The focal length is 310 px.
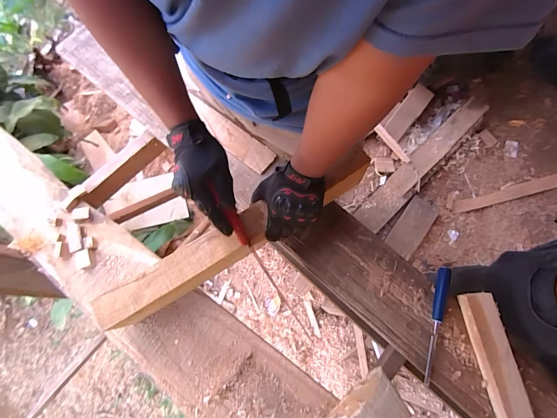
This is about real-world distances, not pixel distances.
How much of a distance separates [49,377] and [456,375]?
2234 millimetres

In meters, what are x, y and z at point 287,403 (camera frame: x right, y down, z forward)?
(0.017, 0.365, 0.582)

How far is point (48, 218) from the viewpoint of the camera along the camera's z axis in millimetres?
699

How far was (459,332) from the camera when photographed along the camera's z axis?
1.995 ft

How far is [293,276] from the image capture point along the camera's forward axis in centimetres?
125.7

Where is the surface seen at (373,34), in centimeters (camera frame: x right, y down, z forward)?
(7.2, -13.1, 23.4)

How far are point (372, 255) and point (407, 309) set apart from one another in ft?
0.41

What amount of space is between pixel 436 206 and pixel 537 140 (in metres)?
0.59

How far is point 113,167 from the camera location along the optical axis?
0.76 m

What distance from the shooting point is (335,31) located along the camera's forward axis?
0.770 feet

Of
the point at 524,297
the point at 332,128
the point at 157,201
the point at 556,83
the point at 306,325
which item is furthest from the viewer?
the point at 556,83

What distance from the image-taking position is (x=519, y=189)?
52.17 inches

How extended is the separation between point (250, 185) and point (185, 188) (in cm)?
27.6

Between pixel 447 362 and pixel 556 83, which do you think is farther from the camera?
pixel 556 83

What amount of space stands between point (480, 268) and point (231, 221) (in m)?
0.64

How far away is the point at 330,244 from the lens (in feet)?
2.20

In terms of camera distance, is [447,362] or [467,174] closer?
[447,362]

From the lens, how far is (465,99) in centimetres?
142.6

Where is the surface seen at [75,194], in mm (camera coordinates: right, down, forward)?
(-477, -34, 726)

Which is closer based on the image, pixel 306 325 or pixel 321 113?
pixel 321 113

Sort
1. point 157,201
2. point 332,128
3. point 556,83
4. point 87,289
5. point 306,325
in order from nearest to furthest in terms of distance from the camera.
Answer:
point 332,128
point 87,289
point 157,201
point 306,325
point 556,83

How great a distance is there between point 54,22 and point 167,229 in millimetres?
1737

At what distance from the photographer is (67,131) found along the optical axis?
151.7cm
